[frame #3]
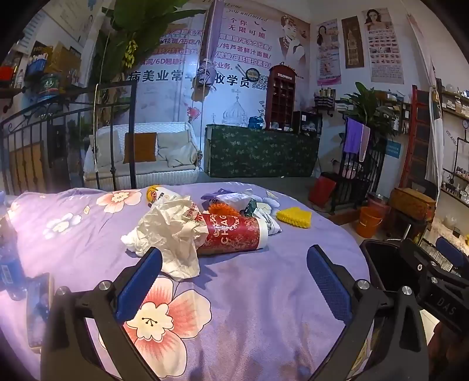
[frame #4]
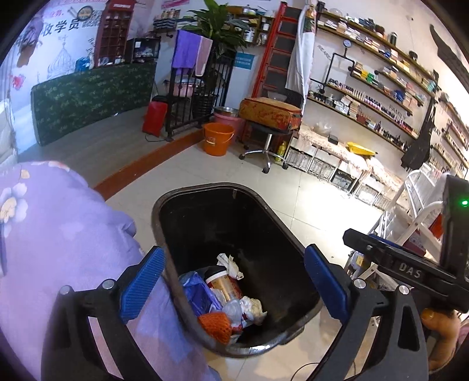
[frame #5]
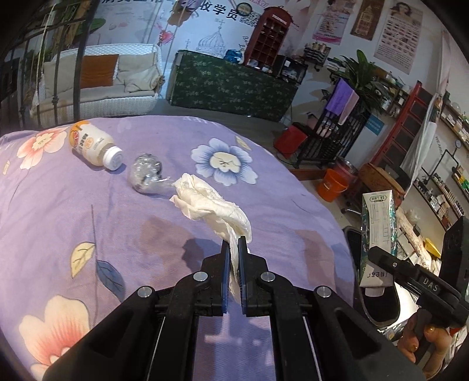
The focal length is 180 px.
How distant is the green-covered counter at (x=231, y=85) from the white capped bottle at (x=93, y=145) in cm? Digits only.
232

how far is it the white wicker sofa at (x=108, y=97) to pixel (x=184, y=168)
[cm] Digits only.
117

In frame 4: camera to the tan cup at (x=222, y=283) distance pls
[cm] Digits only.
42

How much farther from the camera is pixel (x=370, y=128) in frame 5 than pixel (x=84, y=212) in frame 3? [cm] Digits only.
134

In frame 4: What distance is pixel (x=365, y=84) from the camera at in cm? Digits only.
127

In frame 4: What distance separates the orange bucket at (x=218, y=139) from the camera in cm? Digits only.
160

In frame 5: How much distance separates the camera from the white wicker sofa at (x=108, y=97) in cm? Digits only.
88

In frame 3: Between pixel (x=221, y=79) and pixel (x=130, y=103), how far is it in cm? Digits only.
218

